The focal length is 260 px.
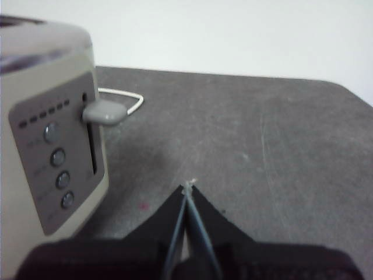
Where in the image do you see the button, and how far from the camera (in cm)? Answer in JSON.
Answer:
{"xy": [57, 157], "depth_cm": 18.8}

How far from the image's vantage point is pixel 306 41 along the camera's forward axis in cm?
69.0

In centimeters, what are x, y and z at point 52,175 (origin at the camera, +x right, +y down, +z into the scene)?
(-9.8, 2.6, 18.7)

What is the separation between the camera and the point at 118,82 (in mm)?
618

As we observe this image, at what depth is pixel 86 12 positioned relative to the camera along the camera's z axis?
0.651m

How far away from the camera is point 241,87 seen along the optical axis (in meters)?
0.645

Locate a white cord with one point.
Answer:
[139, 98]

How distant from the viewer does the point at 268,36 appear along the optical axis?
2.247 ft

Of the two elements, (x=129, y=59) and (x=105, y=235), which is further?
(x=129, y=59)

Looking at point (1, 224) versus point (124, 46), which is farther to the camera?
point (124, 46)

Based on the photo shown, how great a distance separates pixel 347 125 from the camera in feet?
1.637

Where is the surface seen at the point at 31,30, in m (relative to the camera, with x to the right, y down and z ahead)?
(-0.110, -0.075, 0.182)

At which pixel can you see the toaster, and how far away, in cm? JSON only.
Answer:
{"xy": [49, 122], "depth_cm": 17.4}

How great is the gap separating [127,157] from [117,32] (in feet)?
1.446

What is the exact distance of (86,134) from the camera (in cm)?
21.6

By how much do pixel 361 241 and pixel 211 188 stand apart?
0.544ft

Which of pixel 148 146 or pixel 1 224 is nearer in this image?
pixel 1 224

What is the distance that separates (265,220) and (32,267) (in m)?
0.267

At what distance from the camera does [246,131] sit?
45.7 centimetres

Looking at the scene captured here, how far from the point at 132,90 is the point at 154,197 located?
34.2 centimetres
